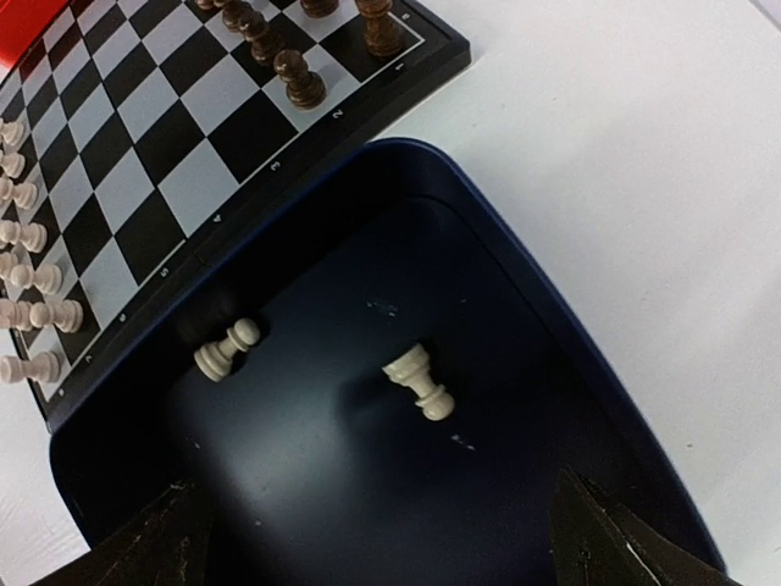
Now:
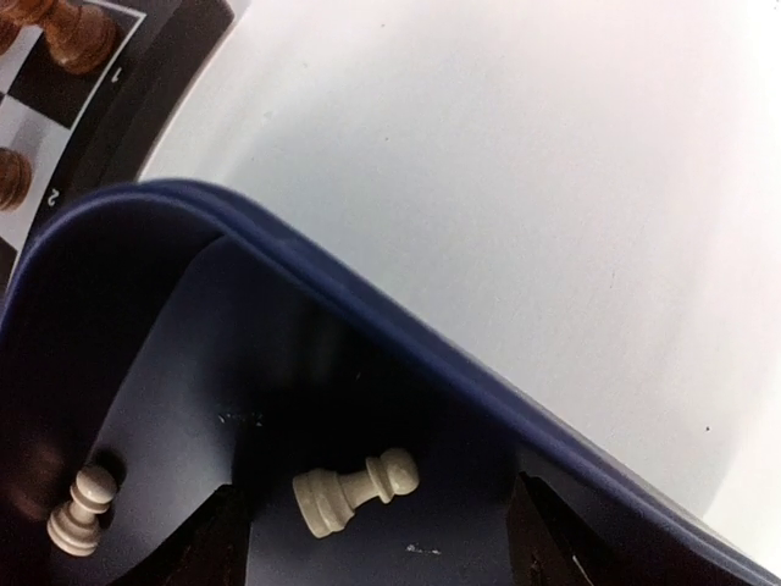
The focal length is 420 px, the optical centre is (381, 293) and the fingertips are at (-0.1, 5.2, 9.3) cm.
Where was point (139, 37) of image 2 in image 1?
[418, 52]
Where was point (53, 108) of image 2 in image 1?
[351, 66]
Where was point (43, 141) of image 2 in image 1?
[339, 81]
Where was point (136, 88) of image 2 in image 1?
[408, 79]
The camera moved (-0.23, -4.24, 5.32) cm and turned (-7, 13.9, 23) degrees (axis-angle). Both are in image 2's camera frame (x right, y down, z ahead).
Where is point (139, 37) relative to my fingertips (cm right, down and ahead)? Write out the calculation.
Match in image 1: (418, 52)
Lens distortion: too large to triangulate
Estimated depth ≈ 7.4 cm
Right of the camera ≈ -5.7 cm
Down from the camera ≈ -6.0 cm
Offset = (right, down, depth) − fingertips = (-5.7, -6.0, 7.4) − (-0.1, 5.2, 9.3) = (-5.6, -11.2, -1.9) cm
If I closed now, would that point be between the fingertips? no
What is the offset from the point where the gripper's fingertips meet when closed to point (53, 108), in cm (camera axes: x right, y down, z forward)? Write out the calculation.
Match in image 1: (351, 66)
Lens distortion: too large to triangulate
Estimated depth ≈ 7.3 cm
Right of the camera ≈ -7.9 cm
Down from the camera ≈ -4.5 cm
Offset = (right, down, depth) − fingertips = (-7.9, -4.5, 7.3) − (-0.1, 5.2, 9.3) = (-7.8, -9.7, -2.0) cm
If I closed now, would that point be between the fingertips? no
